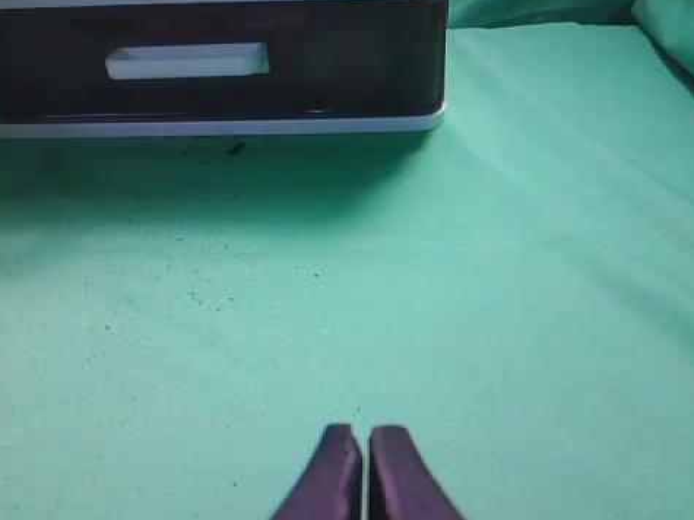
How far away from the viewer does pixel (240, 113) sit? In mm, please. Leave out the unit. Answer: 505
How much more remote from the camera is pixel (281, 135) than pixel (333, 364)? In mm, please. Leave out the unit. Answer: 189
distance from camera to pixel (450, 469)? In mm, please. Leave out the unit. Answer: 269
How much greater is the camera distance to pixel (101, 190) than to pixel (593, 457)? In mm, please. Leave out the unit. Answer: 200
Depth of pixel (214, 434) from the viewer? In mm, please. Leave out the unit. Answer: 294
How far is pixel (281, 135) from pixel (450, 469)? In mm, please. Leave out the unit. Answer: 305
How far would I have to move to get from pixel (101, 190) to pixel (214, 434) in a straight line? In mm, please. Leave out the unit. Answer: 233
